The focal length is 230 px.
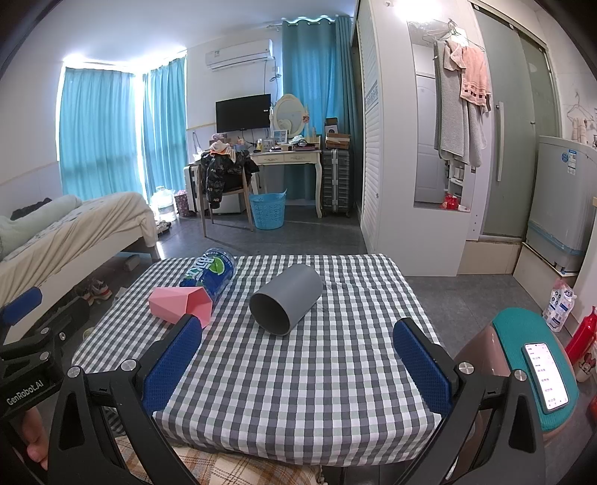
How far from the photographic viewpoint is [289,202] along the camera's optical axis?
277.0 cm

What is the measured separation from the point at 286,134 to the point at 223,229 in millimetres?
1284

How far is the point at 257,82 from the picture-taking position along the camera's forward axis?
2225 millimetres

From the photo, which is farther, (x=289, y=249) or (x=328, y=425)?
(x=289, y=249)

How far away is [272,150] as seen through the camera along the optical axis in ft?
7.30

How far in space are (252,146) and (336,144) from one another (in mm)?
1030

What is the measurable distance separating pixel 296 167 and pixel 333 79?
1.19 meters

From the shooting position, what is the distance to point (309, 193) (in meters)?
2.67

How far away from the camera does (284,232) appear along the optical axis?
206.2 cm

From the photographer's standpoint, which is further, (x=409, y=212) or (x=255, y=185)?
(x=255, y=185)

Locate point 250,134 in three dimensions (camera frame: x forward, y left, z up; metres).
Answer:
(2.545, 0.601, 1.432)

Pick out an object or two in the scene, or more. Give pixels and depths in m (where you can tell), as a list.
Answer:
- phone [547, 377]
- grey cup [286, 303]: 0.287 m
- checked tablecloth [299, 373]: 0.248 m

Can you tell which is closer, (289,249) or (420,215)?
(420,215)

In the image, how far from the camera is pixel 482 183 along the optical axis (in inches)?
39.77

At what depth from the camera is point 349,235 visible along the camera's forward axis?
1.96m

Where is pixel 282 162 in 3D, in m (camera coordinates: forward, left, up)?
(2.212, 0.164, 0.899)

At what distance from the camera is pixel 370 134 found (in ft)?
4.77

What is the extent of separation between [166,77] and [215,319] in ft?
12.91
